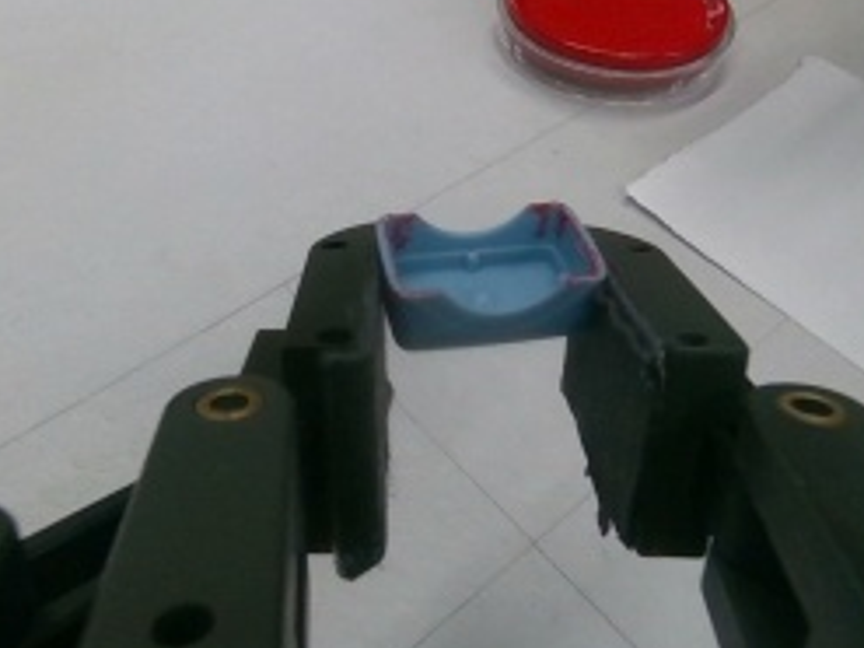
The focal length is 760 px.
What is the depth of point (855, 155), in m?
0.23
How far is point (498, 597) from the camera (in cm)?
15.4
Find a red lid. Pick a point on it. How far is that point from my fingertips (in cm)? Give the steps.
Where the fingertips would meet: at (460, 331), depth ≈ 10.8 cm
Red lid: at (620, 5), depth ≈ 25.7 cm
Forward = object depth - fingertip depth = 25.7 - 10.8 = 14.9 cm
Right of the fingertips ≈ 6.1 cm
Down from the fingertips ≈ -11.8 cm
Straight-line distance = sqrt(forward^2 + right^2 + down^2) = sqrt(14.9^2 + 6.1^2 + (-11.8)^2) = 20.0 cm
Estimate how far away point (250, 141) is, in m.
0.23
